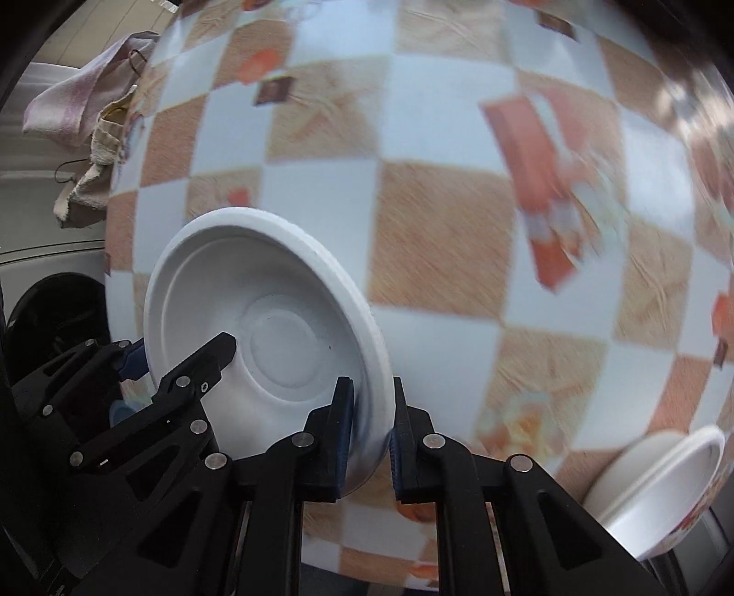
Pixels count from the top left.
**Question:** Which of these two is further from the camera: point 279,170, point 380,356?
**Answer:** Of the two, point 279,170 and point 380,356, the farther is point 279,170.

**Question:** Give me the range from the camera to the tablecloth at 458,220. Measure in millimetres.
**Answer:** The z-distance from the camera to the tablecloth at 458,220 is 137 mm.

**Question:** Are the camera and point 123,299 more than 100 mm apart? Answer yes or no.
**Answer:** yes

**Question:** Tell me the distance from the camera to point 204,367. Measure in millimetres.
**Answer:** As far as I can tell, point 204,367 is 115 mm from the camera.

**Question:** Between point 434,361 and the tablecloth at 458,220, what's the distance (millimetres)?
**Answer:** The distance separating point 434,361 and the tablecloth at 458,220 is roughly 78 mm.

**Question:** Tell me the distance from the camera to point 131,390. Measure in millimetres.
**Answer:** The depth of point 131,390 is 211 mm.

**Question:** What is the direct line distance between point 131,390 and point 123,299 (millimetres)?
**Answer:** The segment joining point 131,390 and point 123,299 has a length of 95 mm.

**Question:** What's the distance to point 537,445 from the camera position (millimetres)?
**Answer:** Point 537,445 is at a depth of 145 mm.

